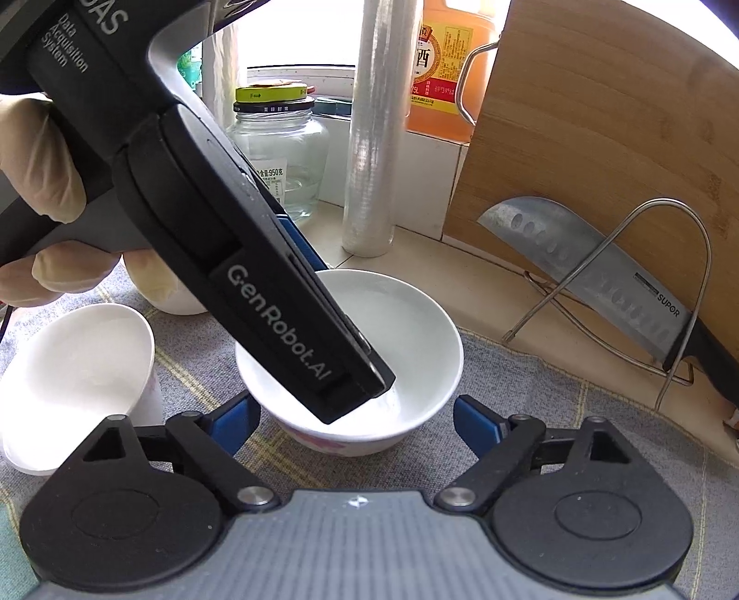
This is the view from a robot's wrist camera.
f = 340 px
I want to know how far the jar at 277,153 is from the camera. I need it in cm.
28.6 cm.
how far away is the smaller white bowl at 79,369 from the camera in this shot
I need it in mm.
Its depth is about 160 mm.
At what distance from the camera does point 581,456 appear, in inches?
It's about 2.5 in away.
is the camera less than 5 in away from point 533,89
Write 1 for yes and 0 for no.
0
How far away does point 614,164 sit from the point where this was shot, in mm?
Around 168 mm.
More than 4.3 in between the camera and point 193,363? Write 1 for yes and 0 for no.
1
